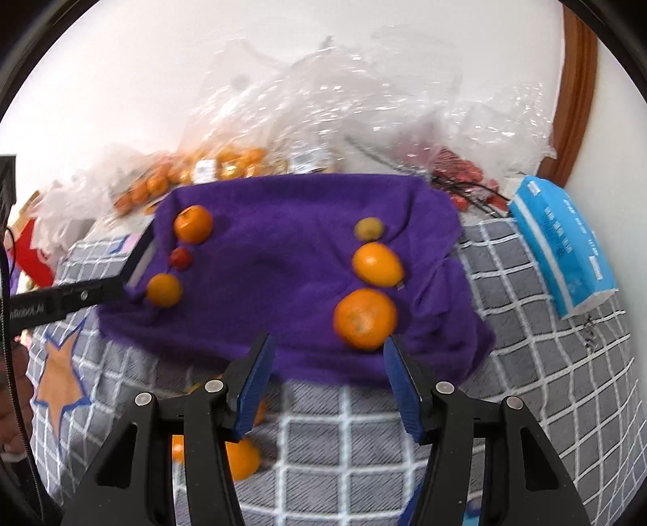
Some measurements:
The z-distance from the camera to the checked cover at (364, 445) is 136 millimetres.
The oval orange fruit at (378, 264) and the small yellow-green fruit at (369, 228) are 48 millimetres apart.
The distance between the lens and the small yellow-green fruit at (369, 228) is 226 millimetres.
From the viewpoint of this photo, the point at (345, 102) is 230 millimetres away.
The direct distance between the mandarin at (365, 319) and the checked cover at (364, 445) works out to 87 millimetres.
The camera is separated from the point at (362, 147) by 269 millimetres.
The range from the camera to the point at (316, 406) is 158 millimetres.
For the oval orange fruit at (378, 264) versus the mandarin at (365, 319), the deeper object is the oval orange fruit.
